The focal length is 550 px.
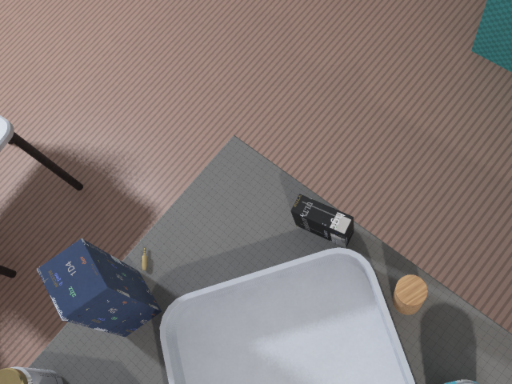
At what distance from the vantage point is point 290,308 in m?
0.805

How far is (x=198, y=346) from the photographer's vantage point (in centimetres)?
81.0

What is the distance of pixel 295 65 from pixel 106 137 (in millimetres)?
755

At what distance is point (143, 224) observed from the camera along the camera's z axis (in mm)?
1895

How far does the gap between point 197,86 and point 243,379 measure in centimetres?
145.6

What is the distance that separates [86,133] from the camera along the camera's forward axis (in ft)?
6.800

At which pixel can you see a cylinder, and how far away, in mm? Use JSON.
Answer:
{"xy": [410, 294], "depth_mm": 704}

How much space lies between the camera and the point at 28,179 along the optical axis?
204.6 cm

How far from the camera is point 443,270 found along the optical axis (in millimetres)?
1658

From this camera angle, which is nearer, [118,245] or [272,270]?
[272,270]

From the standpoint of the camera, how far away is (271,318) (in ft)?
2.642

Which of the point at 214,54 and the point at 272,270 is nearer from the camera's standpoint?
the point at 272,270

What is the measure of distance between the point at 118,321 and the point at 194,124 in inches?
51.40

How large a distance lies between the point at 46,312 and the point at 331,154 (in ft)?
3.620

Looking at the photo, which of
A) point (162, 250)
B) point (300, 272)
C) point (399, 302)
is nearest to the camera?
point (399, 302)

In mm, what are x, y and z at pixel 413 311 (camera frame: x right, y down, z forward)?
(216, 164, 748)

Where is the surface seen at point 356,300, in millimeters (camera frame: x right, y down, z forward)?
(146, 158, 792)

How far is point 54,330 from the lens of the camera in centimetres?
181.7
